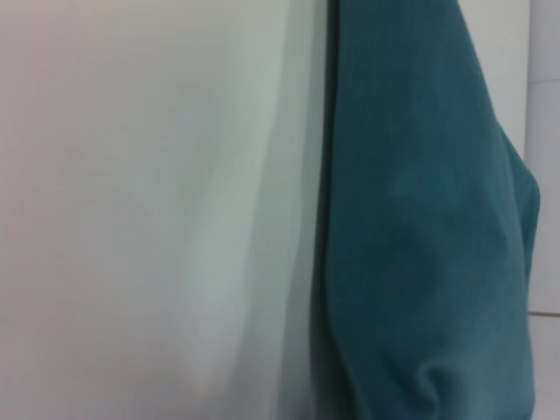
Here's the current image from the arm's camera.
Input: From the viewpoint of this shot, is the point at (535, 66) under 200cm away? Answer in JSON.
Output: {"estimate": true}
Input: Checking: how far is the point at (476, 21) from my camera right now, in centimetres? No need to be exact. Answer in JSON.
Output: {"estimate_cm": 50}
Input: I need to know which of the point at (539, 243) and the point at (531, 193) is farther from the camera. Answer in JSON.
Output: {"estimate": "point at (539, 243)"}
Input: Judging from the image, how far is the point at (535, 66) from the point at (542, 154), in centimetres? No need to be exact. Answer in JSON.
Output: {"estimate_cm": 16}
